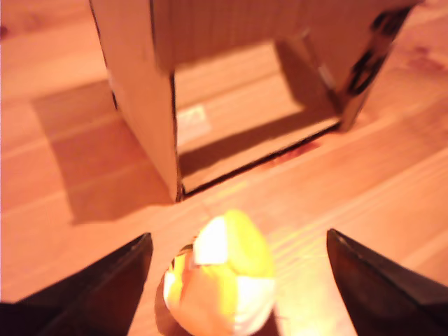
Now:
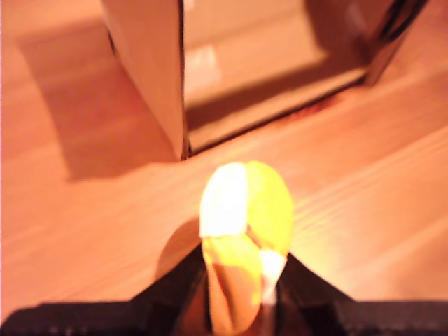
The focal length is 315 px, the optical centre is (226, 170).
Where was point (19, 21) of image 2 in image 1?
[32, 85]
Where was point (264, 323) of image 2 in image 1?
moved
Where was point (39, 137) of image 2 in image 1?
[47, 186]
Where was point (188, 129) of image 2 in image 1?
[182, 175]
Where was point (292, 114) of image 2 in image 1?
[276, 157]
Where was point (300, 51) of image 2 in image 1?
[279, 105]
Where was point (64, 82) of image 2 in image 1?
[71, 137]
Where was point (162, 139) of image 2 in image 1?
[158, 184]
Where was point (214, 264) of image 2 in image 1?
moved
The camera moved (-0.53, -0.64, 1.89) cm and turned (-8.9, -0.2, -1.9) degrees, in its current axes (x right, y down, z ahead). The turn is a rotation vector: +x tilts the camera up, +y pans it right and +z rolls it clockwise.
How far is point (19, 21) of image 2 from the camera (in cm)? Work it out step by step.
In image 1: (32, 85)
Lens distortion: small
Without the rotation = (32, 85) rotated by (8.9, 0.2, 1.9) degrees = (26, 23)
Shift in x = 26 - 19 = 7 px, too small to triangulate
Depth by eye ≈ 23.2 cm
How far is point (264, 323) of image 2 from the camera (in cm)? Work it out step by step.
In image 1: it moved, so can't triangulate
Depth by eye ≈ 9.0 cm
